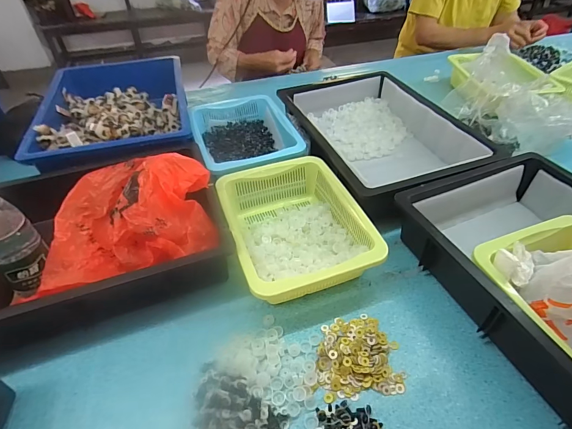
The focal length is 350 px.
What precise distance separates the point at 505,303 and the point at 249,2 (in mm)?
1300

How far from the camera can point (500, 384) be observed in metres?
0.418

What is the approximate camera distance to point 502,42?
104.4 centimetres

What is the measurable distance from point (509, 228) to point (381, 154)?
1.031 feet

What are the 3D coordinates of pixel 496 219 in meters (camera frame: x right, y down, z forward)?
(0.379, 0.010, 0.607)

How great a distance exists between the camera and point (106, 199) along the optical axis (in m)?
0.596

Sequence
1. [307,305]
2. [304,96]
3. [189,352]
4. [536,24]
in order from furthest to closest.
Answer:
[536,24], [304,96], [307,305], [189,352]

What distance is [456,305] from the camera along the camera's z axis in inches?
19.79

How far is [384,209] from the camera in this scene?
0.623 m

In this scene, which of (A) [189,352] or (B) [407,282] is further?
(B) [407,282]

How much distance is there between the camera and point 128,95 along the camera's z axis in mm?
1009

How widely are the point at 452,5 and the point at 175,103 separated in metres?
1.238

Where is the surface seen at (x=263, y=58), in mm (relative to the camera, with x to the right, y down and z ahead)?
(-76, -547, 1243)

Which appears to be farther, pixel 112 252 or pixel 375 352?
pixel 112 252

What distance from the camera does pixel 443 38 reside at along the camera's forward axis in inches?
55.93

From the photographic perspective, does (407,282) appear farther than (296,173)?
No

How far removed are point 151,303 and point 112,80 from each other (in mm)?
774

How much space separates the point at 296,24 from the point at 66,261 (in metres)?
1.227

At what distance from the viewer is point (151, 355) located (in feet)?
1.523

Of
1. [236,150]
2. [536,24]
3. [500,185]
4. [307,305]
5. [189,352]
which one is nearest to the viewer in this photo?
[189,352]

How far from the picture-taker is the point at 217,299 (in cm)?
53.2

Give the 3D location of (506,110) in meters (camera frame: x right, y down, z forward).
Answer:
(0.512, -0.240, 0.793)

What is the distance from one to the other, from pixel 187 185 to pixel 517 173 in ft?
1.937
